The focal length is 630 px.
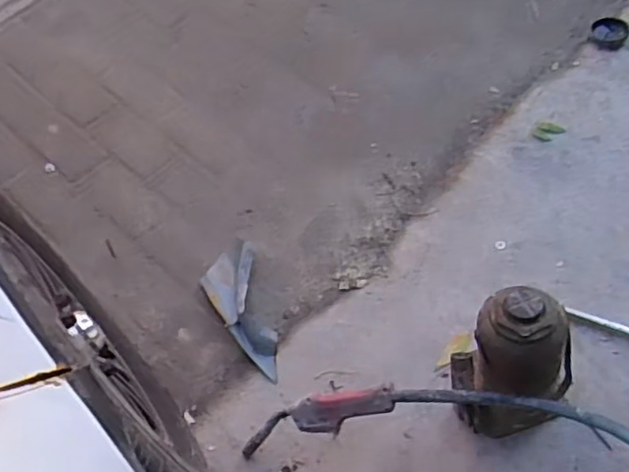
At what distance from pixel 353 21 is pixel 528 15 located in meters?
0.393

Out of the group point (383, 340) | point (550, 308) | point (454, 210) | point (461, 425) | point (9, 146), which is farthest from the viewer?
point (9, 146)

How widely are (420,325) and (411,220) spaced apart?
23.2 centimetres

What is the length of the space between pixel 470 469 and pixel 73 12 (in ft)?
4.258

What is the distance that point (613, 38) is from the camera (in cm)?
133.3

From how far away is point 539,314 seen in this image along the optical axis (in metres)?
0.741

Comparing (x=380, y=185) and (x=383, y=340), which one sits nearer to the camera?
(x=383, y=340)

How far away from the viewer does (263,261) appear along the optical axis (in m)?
1.131

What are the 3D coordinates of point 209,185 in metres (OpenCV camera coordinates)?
(-0.199, -0.095, 1.202)

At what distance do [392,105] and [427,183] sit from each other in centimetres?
20.6

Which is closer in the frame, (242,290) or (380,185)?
(242,290)

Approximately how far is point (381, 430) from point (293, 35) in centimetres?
88.5

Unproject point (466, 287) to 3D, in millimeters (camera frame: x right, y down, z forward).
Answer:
(256, 88, 1057)

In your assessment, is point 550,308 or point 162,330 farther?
point 162,330

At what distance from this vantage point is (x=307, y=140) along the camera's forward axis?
126.2cm

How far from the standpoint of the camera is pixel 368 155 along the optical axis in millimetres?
1244

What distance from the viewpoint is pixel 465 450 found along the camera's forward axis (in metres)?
0.855

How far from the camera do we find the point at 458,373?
2.623 ft

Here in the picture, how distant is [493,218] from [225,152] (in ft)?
1.735

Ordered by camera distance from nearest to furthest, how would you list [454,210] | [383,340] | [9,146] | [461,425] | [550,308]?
1. [550,308]
2. [461,425]
3. [383,340]
4. [454,210]
5. [9,146]

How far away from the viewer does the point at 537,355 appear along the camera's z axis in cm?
75.0

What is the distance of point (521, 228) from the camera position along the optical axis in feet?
3.631

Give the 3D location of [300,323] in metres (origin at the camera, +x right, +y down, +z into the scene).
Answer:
(-0.024, 0.146, 1.048)
